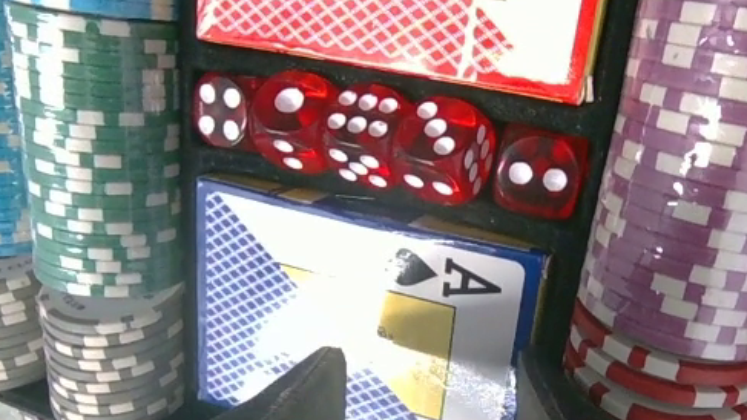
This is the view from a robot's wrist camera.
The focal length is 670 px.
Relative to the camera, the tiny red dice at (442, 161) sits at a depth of 13.9 centimetres.
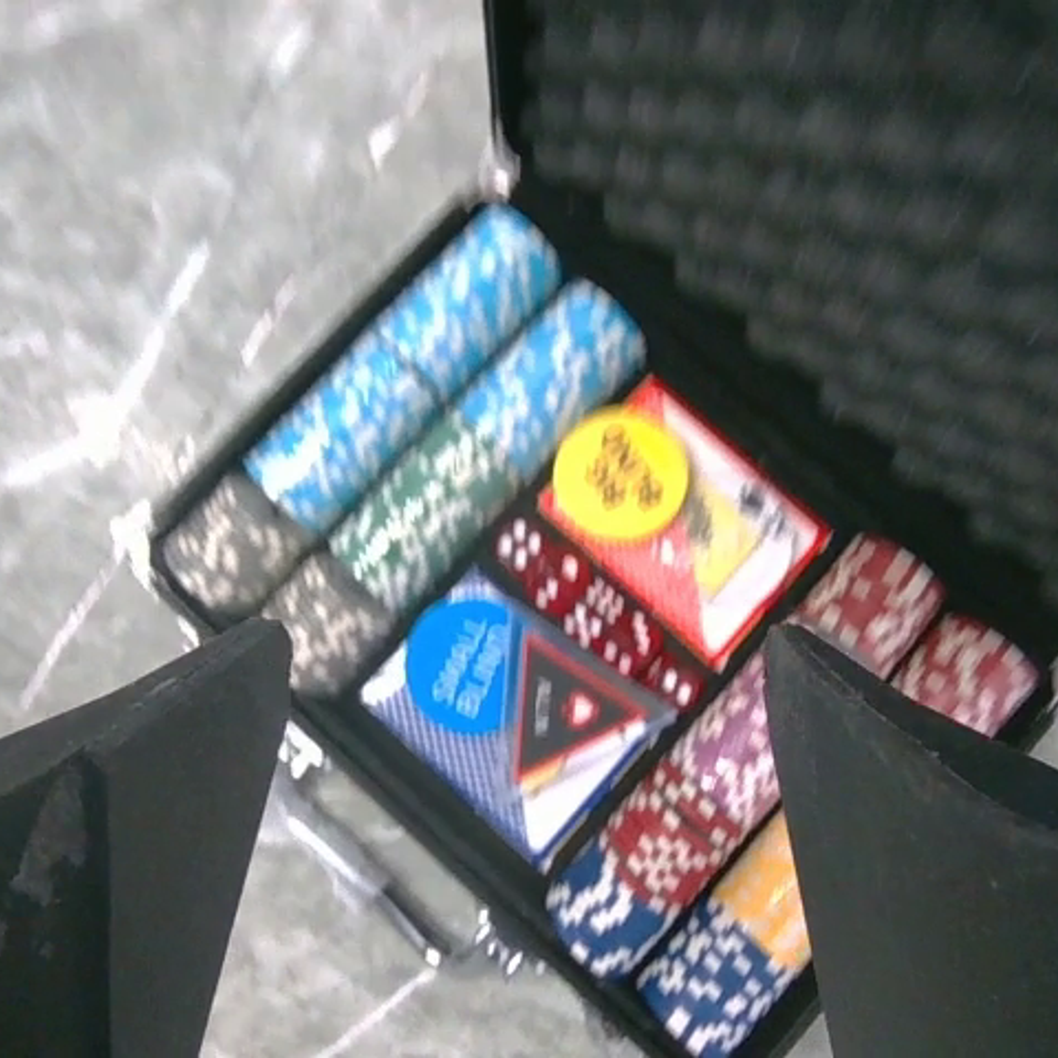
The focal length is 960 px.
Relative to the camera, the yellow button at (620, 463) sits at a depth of 35.7 centimetres.
